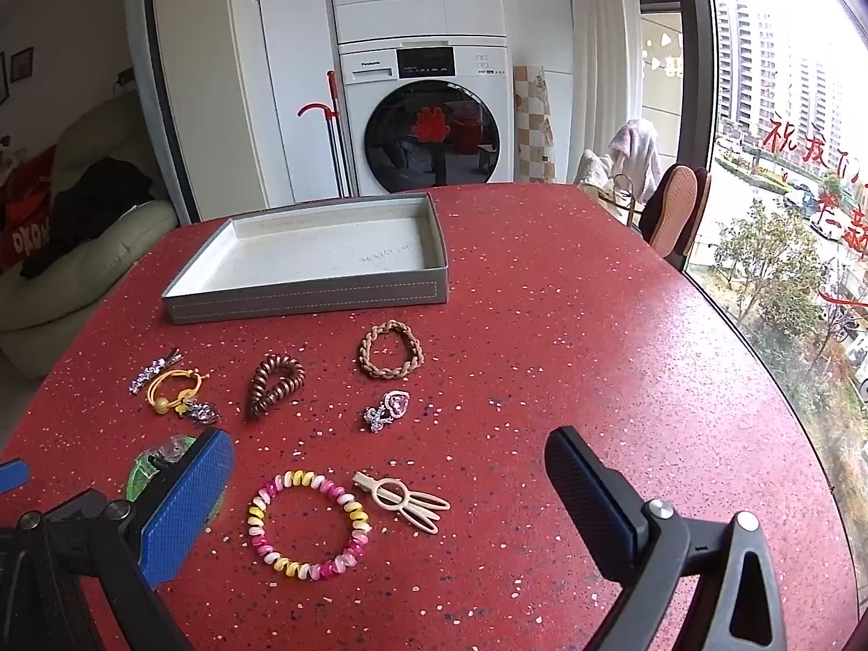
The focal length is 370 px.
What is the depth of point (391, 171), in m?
1.293
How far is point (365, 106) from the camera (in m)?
1.143
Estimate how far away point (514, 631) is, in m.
0.124
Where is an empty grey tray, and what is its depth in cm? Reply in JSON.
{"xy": [308, 299], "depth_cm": 33.2}
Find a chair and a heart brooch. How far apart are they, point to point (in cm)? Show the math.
Chair: at (677, 210), depth: about 61.8 cm
Heart brooch: at (389, 407), depth: about 23.4 cm
Gap across the image: about 72.9 cm
Depth gap = 61.8 - 23.4 = 38.4 cm
Distance = sqrt(gap across the image^2 + depth gap^2) = sqrt(72.9^2 + 38.4^2) = 82.4 cm
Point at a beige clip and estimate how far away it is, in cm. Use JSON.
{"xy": [400, 495], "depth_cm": 19.5}
